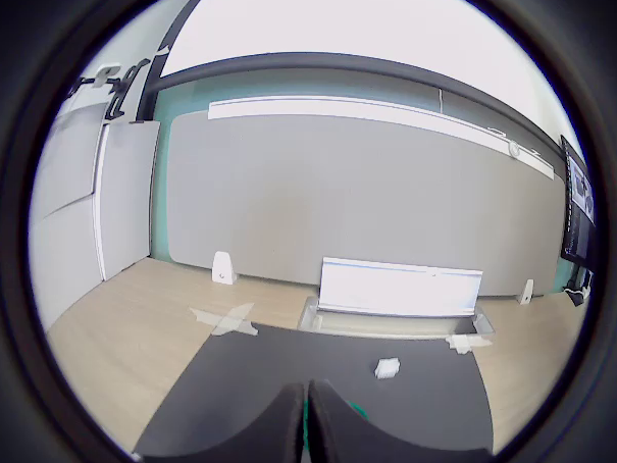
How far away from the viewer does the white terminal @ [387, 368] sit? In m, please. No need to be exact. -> 0.30 m
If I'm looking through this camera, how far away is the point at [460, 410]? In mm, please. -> 210 mm
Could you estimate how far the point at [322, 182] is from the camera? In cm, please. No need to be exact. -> 47 cm
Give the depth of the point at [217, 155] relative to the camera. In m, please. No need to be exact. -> 0.49 m
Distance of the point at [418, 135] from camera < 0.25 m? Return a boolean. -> false
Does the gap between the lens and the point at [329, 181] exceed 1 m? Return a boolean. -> false
